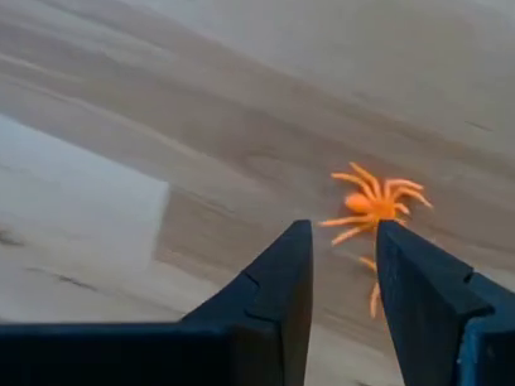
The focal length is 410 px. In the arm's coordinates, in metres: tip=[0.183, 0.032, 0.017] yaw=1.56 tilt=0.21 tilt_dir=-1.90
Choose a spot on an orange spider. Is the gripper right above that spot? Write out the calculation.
Orange spider: pixel (372, 202)
Where the gripper would land: (362, 193)
Error right in the image: about 0.004 m
Error up in the image: about -0.003 m
Image right, in the arm's axes = (cos(yaw), sin(yaw)) = (cos(1.56), sin(1.56)) = (0.011, 1.000)
Image up, in the arm's axes = (-sin(yaw), cos(yaw)) = (-1.000, 0.011)
Move = error right * image right + error up * image up = 0.004 * (0.011, 1.000) + (-0.003) * (-1.000, 0.011) = (0.003, 0.004) m
New position = tip + move = (0.183, 0.032) + (0.003, 0.004) = (0.186, 0.036) m
Distance to move = sqrt(0.003^2 + 0.004^2) = 0.005 m
Lined up (within 0.02 m)? 0.005 < 0.02, so yes
